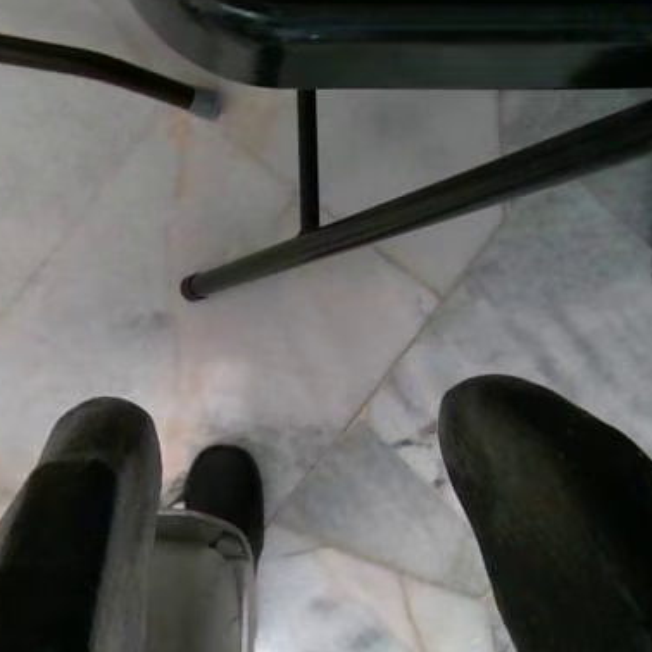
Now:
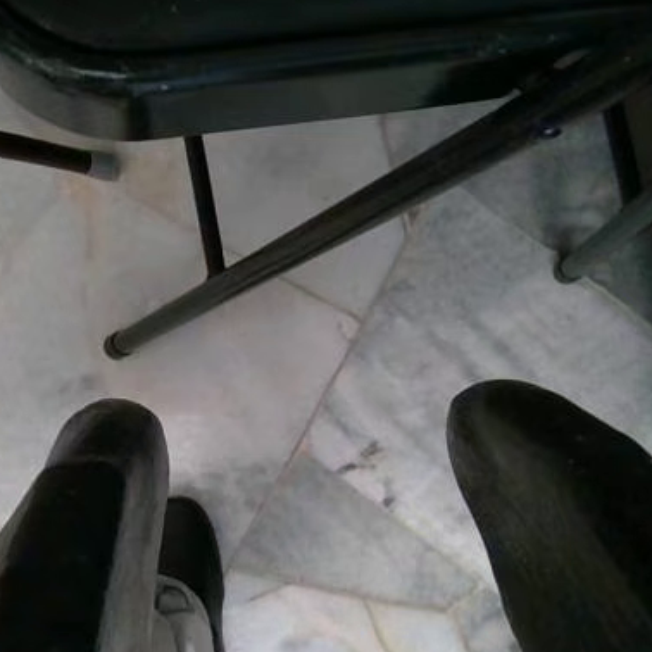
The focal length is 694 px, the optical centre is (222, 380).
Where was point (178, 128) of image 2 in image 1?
[315, 81]
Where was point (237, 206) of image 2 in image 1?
[333, 162]
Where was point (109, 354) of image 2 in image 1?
[185, 295]
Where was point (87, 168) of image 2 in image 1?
[188, 104]
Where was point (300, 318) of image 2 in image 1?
[380, 286]
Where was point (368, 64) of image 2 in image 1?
[528, 37]
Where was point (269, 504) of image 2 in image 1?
[320, 467]
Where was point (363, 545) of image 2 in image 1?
[406, 522]
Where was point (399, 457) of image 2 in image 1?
hidden
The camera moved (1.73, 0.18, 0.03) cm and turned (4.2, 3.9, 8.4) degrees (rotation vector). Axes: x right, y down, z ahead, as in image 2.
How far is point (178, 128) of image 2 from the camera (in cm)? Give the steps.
In image 1: (315, 81)
Lens distortion: small
Corrected for the turn = (315, 81) rotated by (-4.2, -3.9, -8.4) degrees = (226, 134)
Disparity in x = 226 - 178 = 48 px
Pixels from centre = 226 - 222 = 4 px
Depth = (focal length * move right - pixels from centre * move ahead) / disparity = (694 * 1.73 - 4 * 0.03) / 48 = (1200.62 - 0.12) / 48 = 1200.5 / 48 = 25.0 cm
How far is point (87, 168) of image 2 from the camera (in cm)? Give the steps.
In image 1: (188, 104)
Lens distortion: small
Corrected for the turn = (188, 104) rotated by (-4.2, -3.9, -8.4) degrees = (106, 170)
Disparity in x = 106 - 87 = 19 px
Pixels from centre = 106 - 222 = -116 px
Depth = (focal length * move right - pixels from centre * move ahead) / disparity = (694 * 1.73 - (-116) * 0.03) / 19 = (1200.62 - (-3.48)) / 19 = 1204.1 / 19 = 63.4 cm
